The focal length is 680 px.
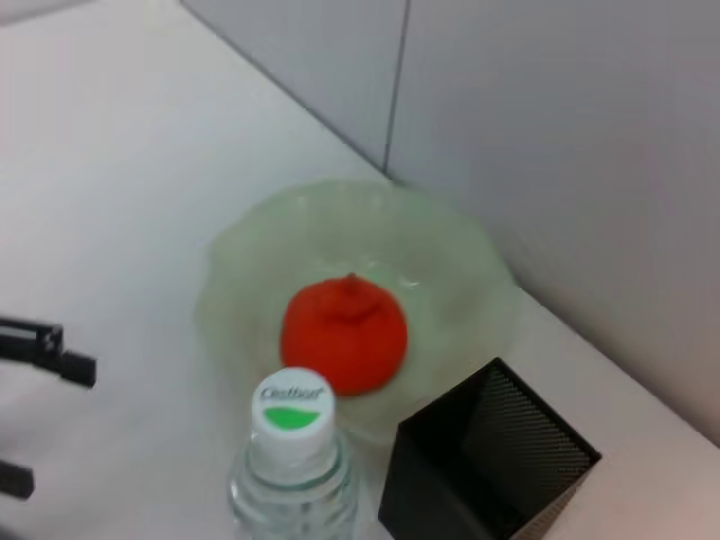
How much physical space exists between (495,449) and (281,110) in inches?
16.39

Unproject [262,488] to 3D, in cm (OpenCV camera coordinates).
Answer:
(-4.2, 8.7, 27.4)

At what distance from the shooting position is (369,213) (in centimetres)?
53.5

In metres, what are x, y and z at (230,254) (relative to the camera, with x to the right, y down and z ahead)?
(-0.097, -0.012, 0.482)

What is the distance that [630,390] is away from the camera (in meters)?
0.493

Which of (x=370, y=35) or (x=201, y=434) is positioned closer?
(x=201, y=434)

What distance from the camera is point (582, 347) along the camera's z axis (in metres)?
0.515

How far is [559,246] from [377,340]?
0.518 ft

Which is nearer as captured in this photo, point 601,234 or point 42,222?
point 601,234

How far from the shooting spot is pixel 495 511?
42.2 centimetres

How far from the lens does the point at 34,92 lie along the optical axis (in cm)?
66.7

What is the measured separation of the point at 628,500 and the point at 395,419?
156 mm

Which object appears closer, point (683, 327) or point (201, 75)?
point (683, 327)

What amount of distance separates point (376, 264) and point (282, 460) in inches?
11.54

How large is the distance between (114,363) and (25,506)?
106 millimetres

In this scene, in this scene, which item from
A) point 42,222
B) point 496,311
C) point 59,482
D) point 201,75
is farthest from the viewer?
point 201,75

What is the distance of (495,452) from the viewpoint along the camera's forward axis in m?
0.407

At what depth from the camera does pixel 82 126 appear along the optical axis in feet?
2.102

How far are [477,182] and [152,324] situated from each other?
271mm

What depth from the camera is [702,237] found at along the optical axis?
41.0 cm

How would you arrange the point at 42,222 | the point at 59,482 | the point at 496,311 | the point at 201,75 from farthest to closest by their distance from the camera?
the point at 201,75 > the point at 42,222 > the point at 496,311 > the point at 59,482

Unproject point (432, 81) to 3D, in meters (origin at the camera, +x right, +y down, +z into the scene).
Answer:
(0.050, -0.147, 0.528)

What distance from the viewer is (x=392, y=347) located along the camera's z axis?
17.99 inches
